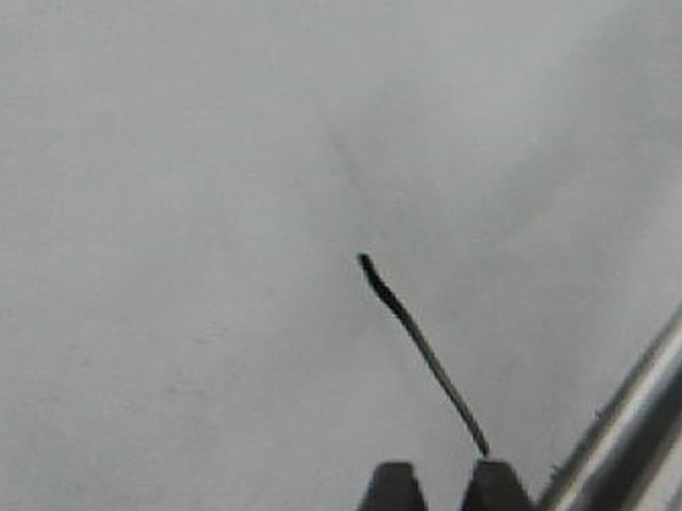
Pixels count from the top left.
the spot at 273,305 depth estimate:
26 cm.
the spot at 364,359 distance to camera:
29 cm.
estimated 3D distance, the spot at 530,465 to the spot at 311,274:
12 cm.
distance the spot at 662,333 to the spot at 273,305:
20 cm.
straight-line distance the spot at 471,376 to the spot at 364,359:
5 cm.
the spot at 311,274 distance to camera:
27 cm.
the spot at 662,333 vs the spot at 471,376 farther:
The spot at 662,333.
